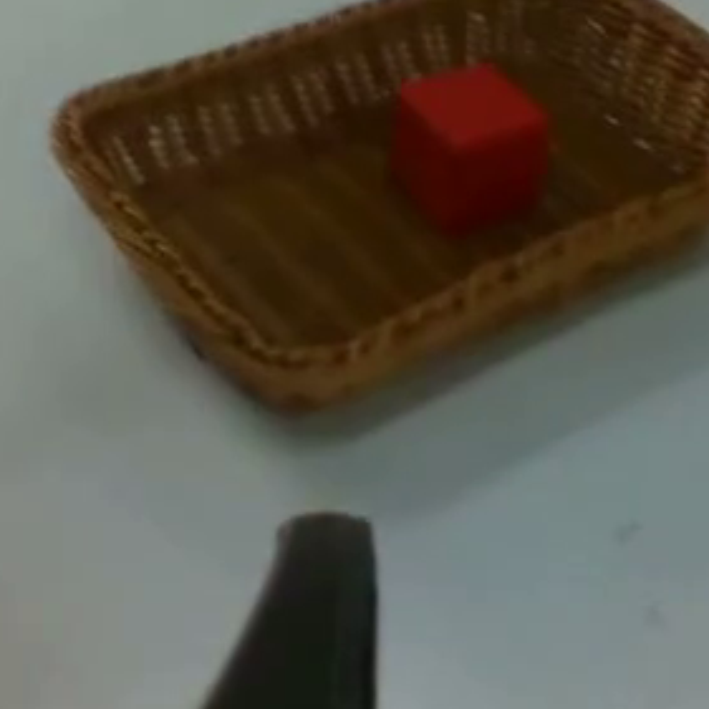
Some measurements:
- Tell me the width of the red block at (470, 152) in the real world.
- 6.8 cm
- From where this photo was taken, how far away is the red block at (470, 152)?
- 63.2 cm
